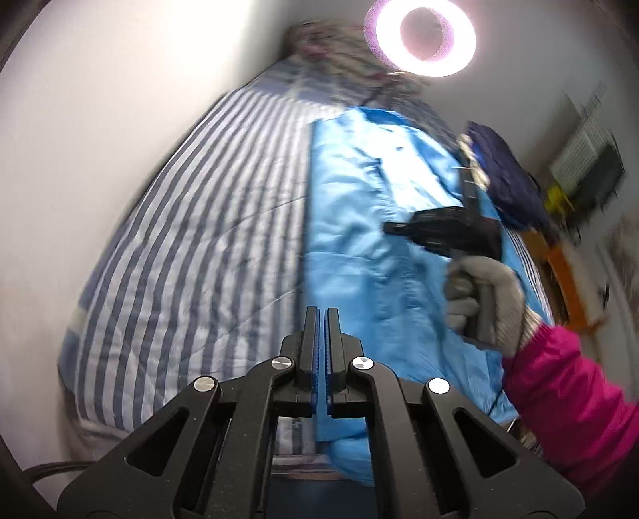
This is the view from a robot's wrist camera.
deeper object, the pillow near x=340, y=48 vs the garment near x=360, y=224 ... The pillow.
camera range to the bed near x=192, y=240 ... 28.1 cm.
front-most of the spot at pixel x=354, y=296, the spot at pixel x=462, y=294 ... The spot at pixel x=462, y=294.
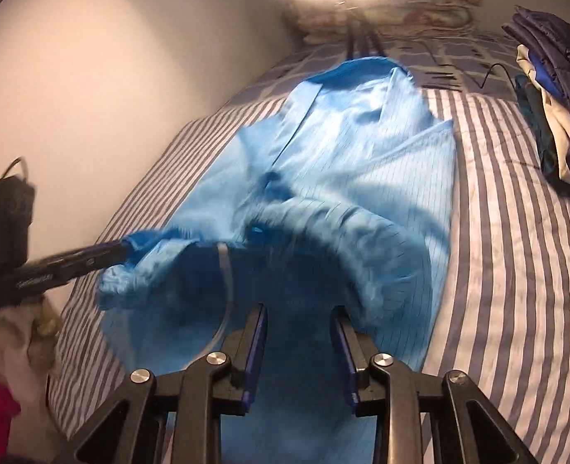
deeper object, the spot at pixel x=277, y=63 vs the white wall near x=105, y=80 ... The spot at pixel x=277, y=63.
camera range to the spot at pixel x=336, y=446 ... 11.3 cm.
front-most of the spot at pixel x=327, y=112, the spot at pixel x=186, y=87 ... The spot at pixel x=327, y=112.
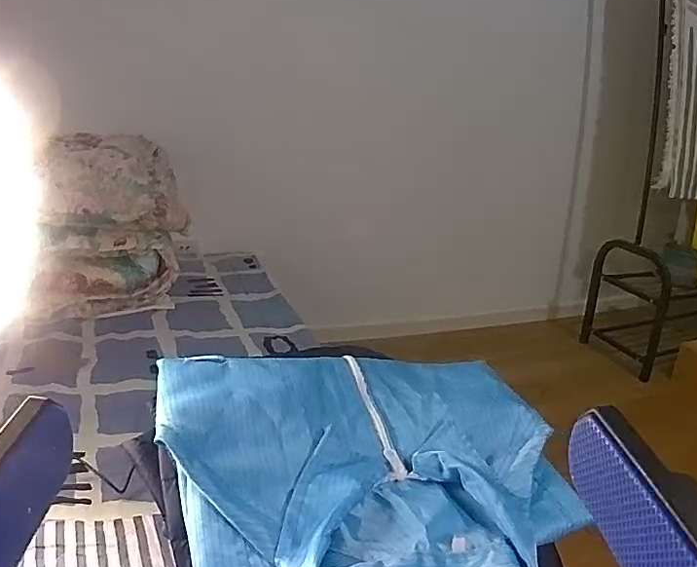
deeper object, the folded light-blue garment near x=362, y=485 vs the spot at pixel x=652, y=389 ... The spot at pixel x=652, y=389.
camera range to the folded floral quilt near x=109, y=212 ... 103.4 cm.
